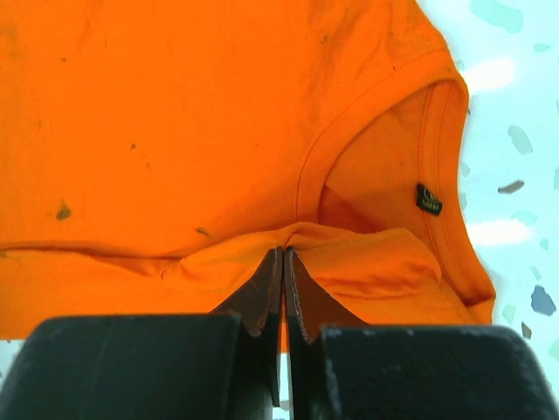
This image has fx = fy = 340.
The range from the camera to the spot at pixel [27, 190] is 32.3 centimeters.
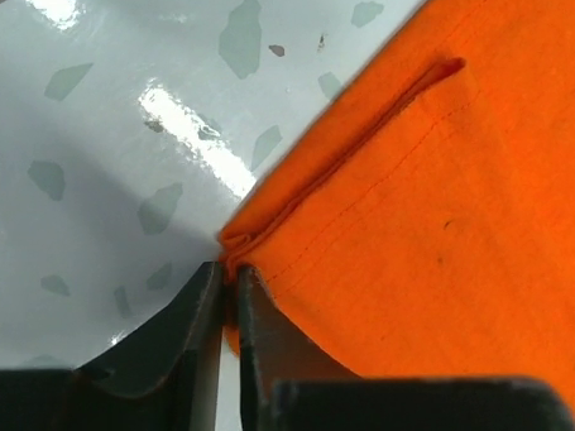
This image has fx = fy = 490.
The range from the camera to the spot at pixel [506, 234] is 19.4 centimeters.
